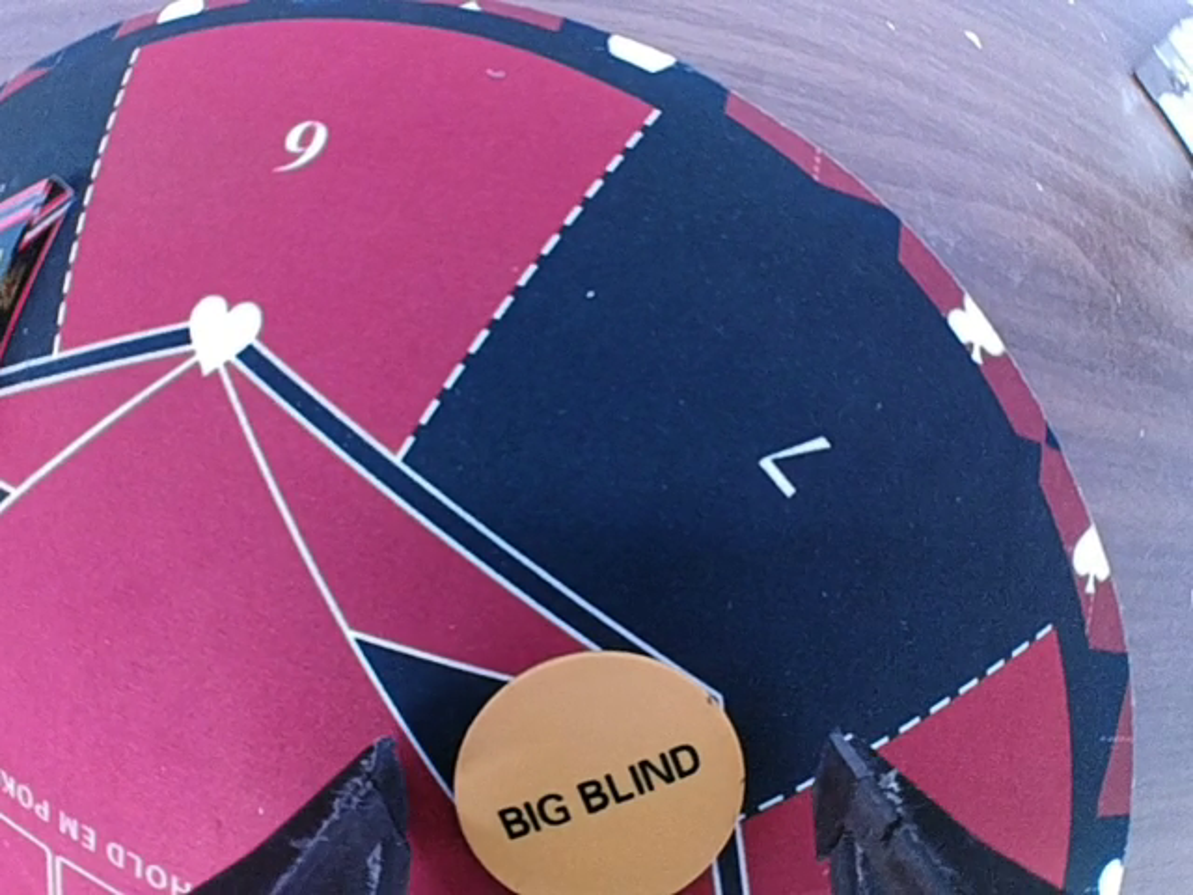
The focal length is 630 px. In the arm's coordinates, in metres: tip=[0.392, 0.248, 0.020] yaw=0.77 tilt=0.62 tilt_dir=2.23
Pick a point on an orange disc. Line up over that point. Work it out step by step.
Orange disc: pixel (601, 774)
Spot straight below the gripper: (615, 777)
Offset right in the image ≈ -0.002 m
Offset up in the image ≈ 0.001 m
Image right, in the arm's axes = (cos(yaw), sin(yaw)) = (cos(0.77), sin(0.77)) = (0.718, 0.696)
Image up, in the arm's axes = (-sin(yaw), cos(yaw)) = (-0.696, 0.718)
Move = offset right × image right + offset up × image up = -0.002 × (0.718, 0.696) + 0.001 × (-0.696, 0.718) = (-0.002, -0.001) m
Goal = tip + move = (0.392, 0.248) + (-0.002, -0.001) = (0.390, 0.247) m
Distance to move = √((-0.002)² + (-0.001)²) = 0.002 m
Lined up before moving (within 0.02 m)? 0.002 < 0.02, so yes
